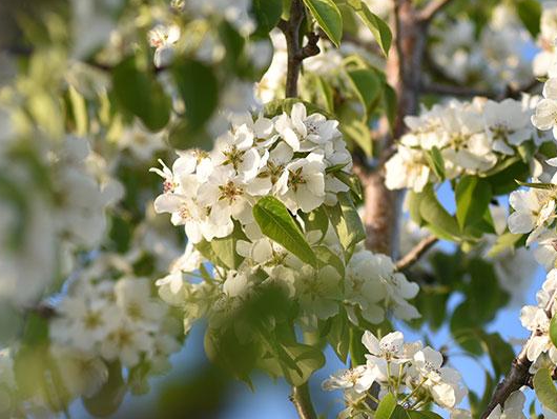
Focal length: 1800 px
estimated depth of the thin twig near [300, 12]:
1.29 metres
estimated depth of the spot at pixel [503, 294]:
1.69 metres
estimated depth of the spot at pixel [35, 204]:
0.85 metres
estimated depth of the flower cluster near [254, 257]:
1.20 metres
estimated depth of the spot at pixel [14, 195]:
0.84 metres
